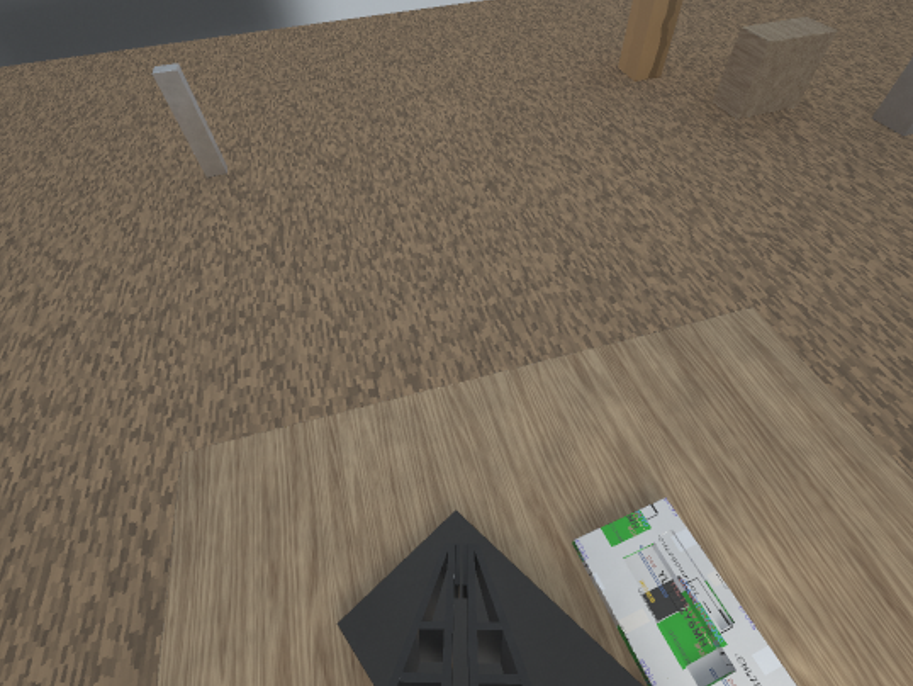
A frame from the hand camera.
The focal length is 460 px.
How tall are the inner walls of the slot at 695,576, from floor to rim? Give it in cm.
0.4

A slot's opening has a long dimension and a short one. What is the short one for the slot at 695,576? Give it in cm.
1.5

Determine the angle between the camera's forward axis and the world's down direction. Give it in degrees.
38

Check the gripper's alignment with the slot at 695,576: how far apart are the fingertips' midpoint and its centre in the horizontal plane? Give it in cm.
21.4

